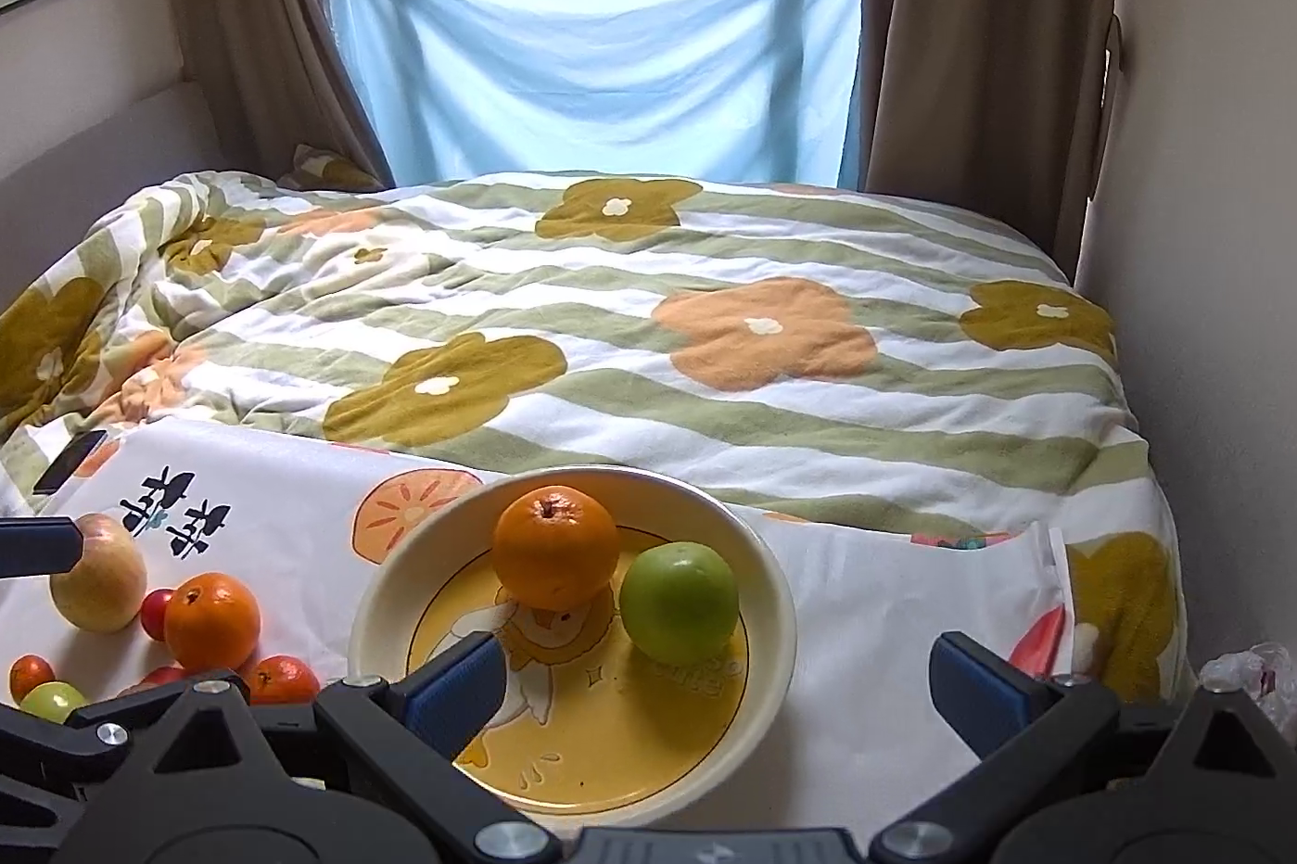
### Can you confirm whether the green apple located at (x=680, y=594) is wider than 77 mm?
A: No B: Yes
A

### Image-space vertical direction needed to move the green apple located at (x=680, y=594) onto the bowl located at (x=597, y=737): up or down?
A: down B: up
A

